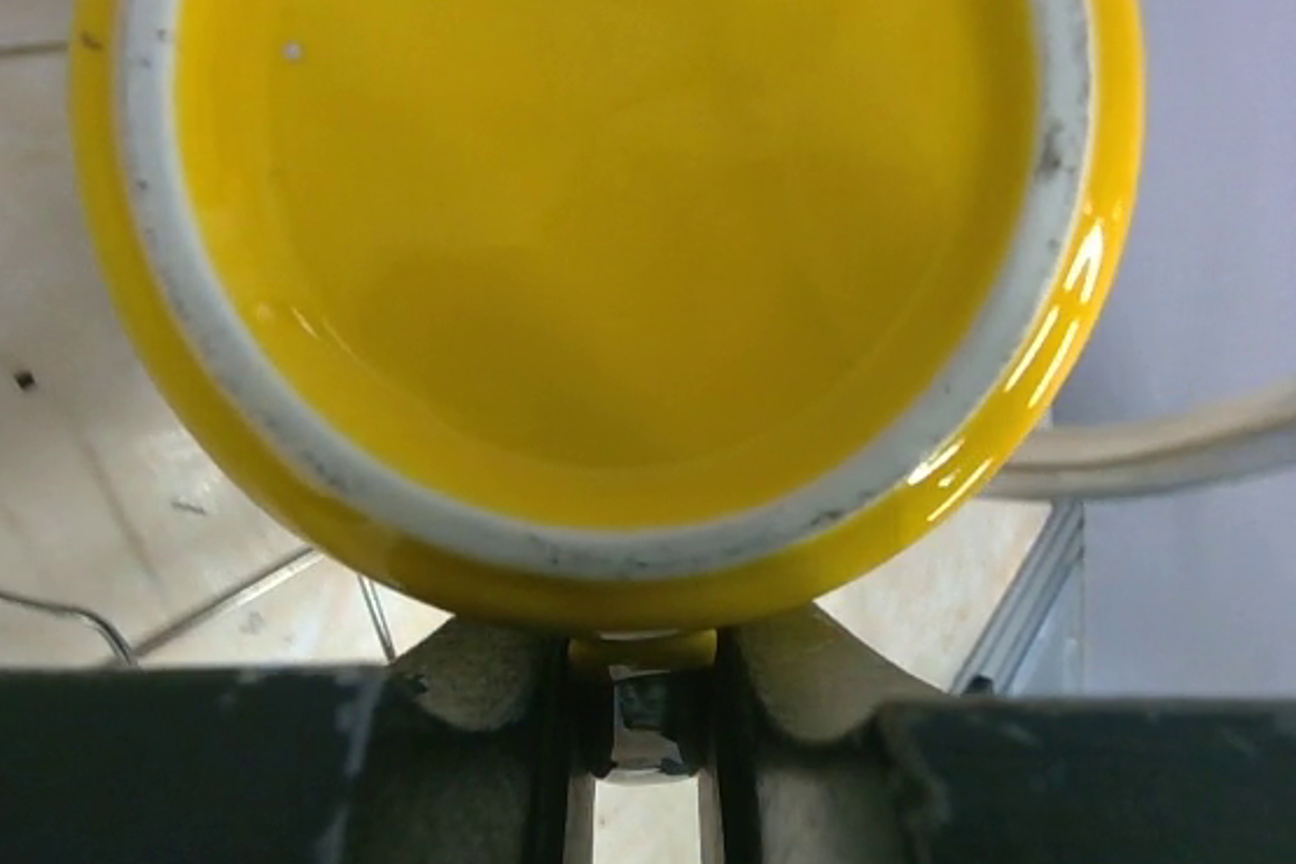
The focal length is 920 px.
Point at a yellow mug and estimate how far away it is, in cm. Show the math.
Location: (610, 230)
Opposite edges: (94, 233), (1124, 233)
Apparent span = 1124 - 94 = 1030 px
True span ≈ 8.8 cm
Depth = focal length * true span / apparent span = 920 * 8.8 / 1030 = 7.9 cm
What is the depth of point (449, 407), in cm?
8.5
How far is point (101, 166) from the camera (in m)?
0.077
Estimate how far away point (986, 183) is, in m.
0.079
